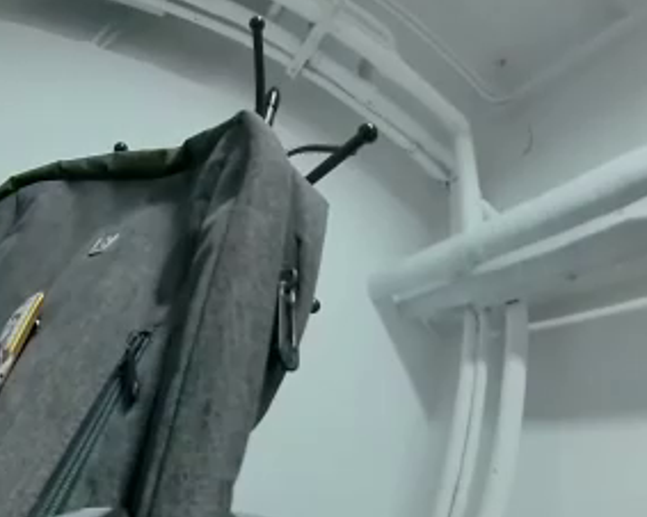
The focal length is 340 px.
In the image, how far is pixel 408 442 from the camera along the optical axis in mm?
1573

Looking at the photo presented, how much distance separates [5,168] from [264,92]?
3.479 feet

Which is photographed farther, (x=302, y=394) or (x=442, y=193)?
(x=442, y=193)

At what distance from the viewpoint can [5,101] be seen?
38.37 inches

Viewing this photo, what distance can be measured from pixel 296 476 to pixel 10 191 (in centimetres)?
131.3

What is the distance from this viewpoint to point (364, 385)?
1.506 m

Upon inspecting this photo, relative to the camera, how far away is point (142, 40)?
1.491m

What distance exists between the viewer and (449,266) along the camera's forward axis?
1442mm

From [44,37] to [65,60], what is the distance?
0.207 meters

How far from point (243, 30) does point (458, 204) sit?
1252mm

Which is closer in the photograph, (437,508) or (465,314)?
(437,508)

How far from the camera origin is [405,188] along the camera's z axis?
219.8 centimetres

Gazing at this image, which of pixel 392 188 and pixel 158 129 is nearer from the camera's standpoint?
pixel 158 129

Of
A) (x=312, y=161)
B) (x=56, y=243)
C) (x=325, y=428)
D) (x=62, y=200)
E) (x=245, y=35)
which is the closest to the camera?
(x=56, y=243)

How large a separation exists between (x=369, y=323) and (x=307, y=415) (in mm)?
533

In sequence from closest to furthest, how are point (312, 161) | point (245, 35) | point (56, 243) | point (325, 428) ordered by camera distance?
point (56, 243)
point (325, 428)
point (245, 35)
point (312, 161)

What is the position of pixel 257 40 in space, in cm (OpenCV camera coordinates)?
(-7.2, -31.9, 48.4)

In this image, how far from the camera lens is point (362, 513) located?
129.6 centimetres

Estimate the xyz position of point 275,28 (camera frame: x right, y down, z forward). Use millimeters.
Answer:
(-134, -1008, 1469)

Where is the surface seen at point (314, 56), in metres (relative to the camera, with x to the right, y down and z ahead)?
(0.012, -0.896, 1.552)

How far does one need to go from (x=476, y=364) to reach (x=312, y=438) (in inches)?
29.04

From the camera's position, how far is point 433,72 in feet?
6.194

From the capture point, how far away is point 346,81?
164.5 cm
